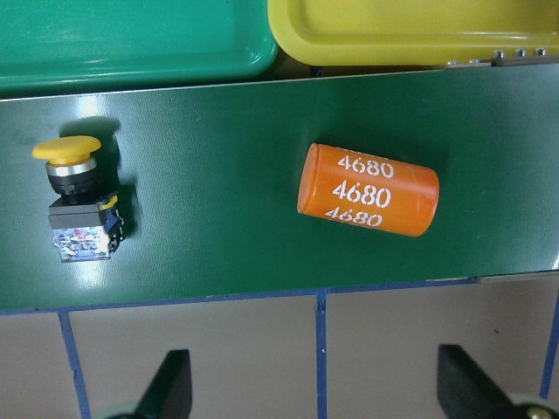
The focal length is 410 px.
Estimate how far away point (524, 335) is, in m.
0.41
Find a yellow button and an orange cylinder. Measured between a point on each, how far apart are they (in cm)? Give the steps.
Yellow button: pixel (66, 150), depth ≈ 24.6 cm
Orange cylinder: pixel (348, 187), depth ≈ 24.2 cm
Offset across the image ≈ 17.1 cm
Depth offset = 24.6 - 24.2 = 0.4 cm
Distance = √(offset across the image² + depth offset²) = √(17.1² + 0.4²) = 17.1 cm
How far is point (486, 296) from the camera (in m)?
0.39
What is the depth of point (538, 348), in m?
0.41
